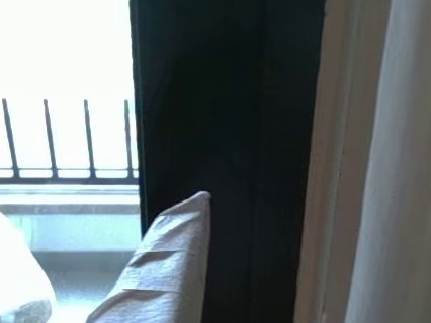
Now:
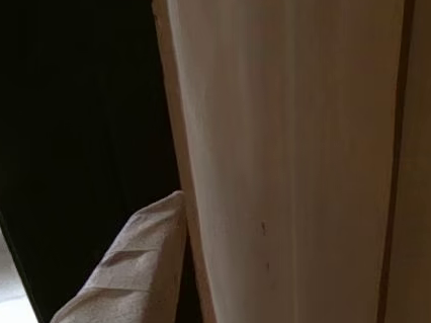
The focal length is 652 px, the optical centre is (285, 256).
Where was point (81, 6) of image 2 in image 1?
[257, 0]
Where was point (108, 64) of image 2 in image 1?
[267, 55]
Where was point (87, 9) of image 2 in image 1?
[262, 3]
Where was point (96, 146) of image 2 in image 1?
[237, 129]
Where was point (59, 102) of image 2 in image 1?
[215, 82]
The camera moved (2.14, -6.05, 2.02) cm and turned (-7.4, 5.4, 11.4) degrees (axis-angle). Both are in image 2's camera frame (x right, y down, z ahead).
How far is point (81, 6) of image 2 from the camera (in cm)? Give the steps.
Same point in image 1: (257, 0)
Lens distortion: small
Corrected for the turn = (257, 0) rotated by (7.4, -5.4, -11.4) degrees = (129, -88)
Parallax in y = -88 - 6 = -94 px
Pixels from centre = -88 - 256 = -344 px
Depth = (focal length × move down - pixels from centre × move ahead) / parallax = (652 × (-6.05) - (-344) × 2.02) / (-94) = (-3944.6 - (-694.88)) / (-94) = -3249.72 / (-94) = 34.6 cm
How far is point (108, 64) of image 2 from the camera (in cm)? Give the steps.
Same point in image 1: (267, 55)
Lens distortion: small
Corrected for the turn = (267, 55) rotated by (7.4, -5.4, -11.4) degrees = (152, -29)
Parallax in y = -29 - 64 = -93 px
Pixels from centre = -29 - 256 = -285 px
Depth = (focal length × move down - pixels from centre × move ahead) / parallax = (652 × (-6.05) - (-285) × 2.02) / (-93) = (-3944.6 - (-575.7)) / (-93) = -3368.9 / (-93) = 36.2 cm
